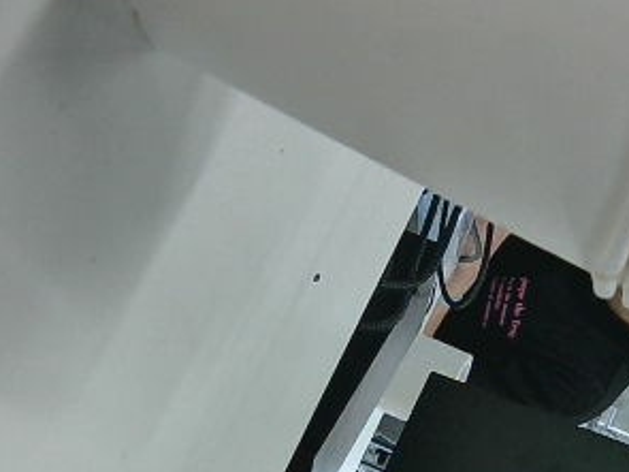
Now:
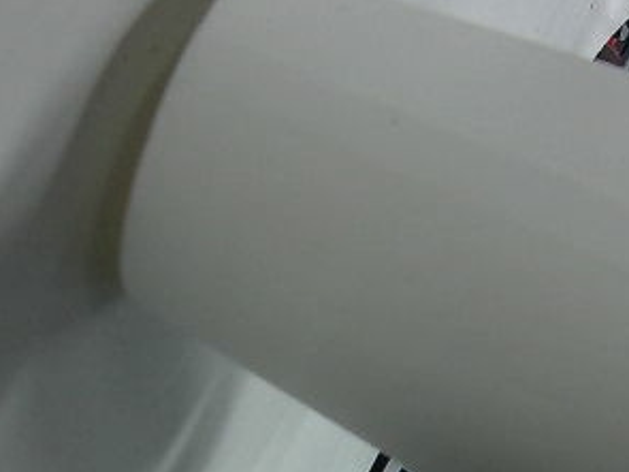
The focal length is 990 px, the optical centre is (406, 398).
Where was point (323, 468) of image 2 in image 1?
[280, 324]
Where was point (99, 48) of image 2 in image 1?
out of view
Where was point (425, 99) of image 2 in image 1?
out of view
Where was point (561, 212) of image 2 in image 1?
out of view
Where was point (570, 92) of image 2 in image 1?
out of view
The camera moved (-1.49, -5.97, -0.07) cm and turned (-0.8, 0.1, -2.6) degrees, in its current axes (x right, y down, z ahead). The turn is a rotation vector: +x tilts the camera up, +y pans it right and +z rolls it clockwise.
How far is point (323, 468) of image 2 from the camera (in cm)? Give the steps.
Same point in image 1: (280, 324)
Lens distortion: small
Without the rotation = (280, 324) rotated by (0.8, -0.1, 2.6) degrees = (282, 304)
Disparity in y = 304 − 468 = -164 px
Pixels from centre = 304 − 398 = -94 px
Depth = (focal length × move down − pixels from centre × move ahead) / disparity = (990 × (-5.97) − (-94) × (-0.07)) / (-164) = (-5910.3 − 6.58) / (-164) = -5916.88 / (-164) = 36.1 cm
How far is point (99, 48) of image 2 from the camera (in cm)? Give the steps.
Same point in image 1: out of view, so can't triangulate
Depth by eye ≈ 11.7 cm
